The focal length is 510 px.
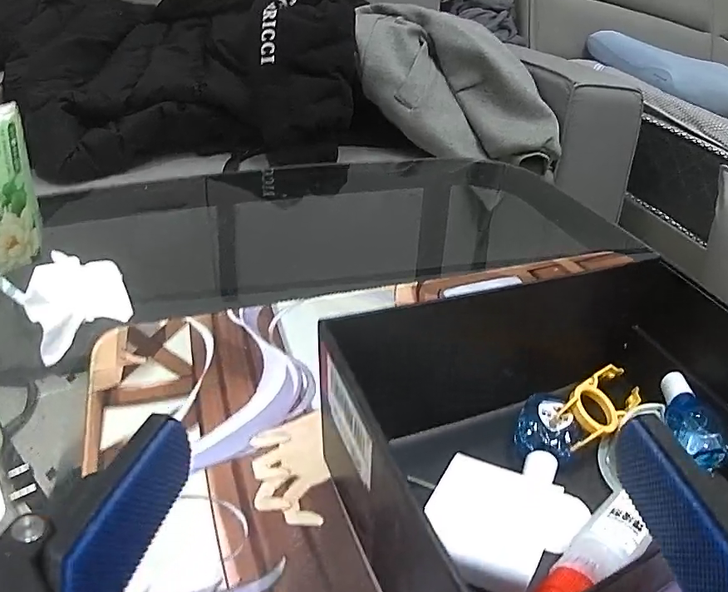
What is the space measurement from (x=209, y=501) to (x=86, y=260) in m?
0.244

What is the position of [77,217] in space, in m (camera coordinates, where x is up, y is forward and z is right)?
(0.068, 0.415, -0.266)

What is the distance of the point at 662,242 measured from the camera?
0.961 m

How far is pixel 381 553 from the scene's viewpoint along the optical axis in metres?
0.149

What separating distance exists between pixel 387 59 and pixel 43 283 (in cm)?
67.3

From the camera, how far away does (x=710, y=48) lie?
1.444 meters

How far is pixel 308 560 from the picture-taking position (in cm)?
17.0

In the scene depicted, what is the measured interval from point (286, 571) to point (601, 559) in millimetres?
111

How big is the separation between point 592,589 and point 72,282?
0.311 m

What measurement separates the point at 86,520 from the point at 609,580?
0.106 m

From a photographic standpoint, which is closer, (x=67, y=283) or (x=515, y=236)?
(x=67, y=283)

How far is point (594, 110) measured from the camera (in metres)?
0.811

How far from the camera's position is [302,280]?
0.339 m

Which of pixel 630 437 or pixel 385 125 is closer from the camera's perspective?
pixel 630 437

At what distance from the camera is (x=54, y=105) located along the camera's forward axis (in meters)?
0.652

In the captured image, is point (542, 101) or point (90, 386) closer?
point (90, 386)

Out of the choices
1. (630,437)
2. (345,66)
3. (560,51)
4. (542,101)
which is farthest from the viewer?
(560,51)

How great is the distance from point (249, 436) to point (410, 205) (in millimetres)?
296

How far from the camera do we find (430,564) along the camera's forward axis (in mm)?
107

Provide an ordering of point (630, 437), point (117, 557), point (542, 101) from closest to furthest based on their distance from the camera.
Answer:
point (117, 557) → point (630, 437) → point (542, 101)

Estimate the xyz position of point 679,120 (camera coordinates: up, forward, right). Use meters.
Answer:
(0.362, 0.875, 0.656)

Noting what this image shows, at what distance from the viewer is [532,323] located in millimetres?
210

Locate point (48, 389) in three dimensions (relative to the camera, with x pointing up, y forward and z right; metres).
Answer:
(-0.051, 0.233, -0.169)
